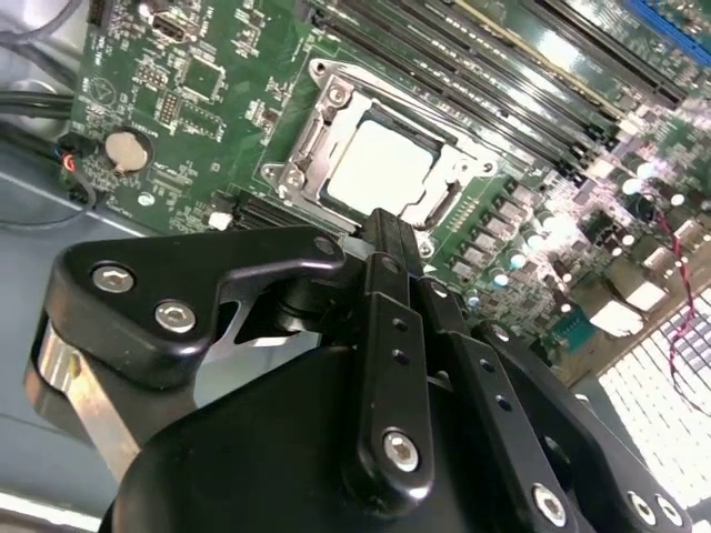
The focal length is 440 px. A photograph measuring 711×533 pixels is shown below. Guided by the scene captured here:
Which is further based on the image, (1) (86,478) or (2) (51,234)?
(2) (51,234)

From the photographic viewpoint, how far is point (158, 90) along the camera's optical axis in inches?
8.02

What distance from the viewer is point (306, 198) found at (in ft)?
0.735

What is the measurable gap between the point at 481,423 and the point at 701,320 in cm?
19.6

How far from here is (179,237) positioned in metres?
0.089

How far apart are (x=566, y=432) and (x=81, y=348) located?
0.095 metres

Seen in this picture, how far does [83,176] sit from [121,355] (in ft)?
0.654

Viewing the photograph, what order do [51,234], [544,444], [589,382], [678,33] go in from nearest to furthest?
1. [544,444]
2. [678,33]
3. [51,234]
4. [589,382]

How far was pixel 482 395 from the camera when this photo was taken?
82 millimetres

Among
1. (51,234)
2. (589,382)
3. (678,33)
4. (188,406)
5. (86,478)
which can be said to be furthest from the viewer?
(589,382)

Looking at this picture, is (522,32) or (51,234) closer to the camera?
(522,32)

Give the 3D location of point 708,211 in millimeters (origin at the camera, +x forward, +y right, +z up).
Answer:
(220, 179, 27)

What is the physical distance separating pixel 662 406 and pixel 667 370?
0.71 inches

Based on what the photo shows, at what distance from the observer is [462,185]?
0.723 feet

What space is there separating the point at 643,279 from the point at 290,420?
22.5 centimetres

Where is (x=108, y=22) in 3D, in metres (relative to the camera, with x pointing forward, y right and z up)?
(0.189, -0.106, 0.105)

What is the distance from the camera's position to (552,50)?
0.621ft

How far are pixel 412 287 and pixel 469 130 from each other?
0.380 ft

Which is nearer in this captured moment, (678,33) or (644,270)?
(678,33)

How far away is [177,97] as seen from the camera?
205mm

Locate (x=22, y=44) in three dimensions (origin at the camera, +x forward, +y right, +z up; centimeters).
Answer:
(20.8, -15.8, 10.5)

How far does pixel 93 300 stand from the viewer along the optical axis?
66mm

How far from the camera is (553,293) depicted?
26.0cm
